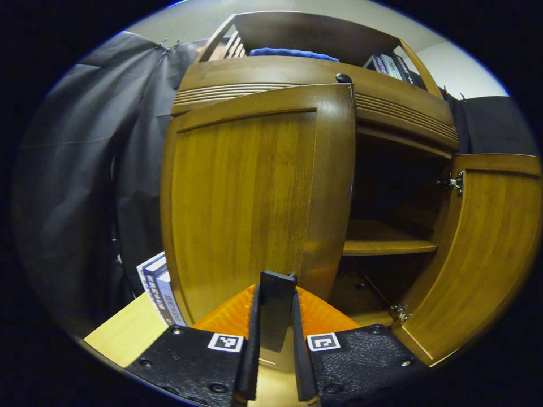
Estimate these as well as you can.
- depth to point [215, 132]: 19 centimeters
- point [231, 251] range from camera: 20 centimeters
- depth reading for point [370, 130]: 22 centimeters
- point [377, 168]/point [345, 210] closer to camera: Point [345, 210]
- distance from point [370, 130] to point [175, 308]: 53 centimeters
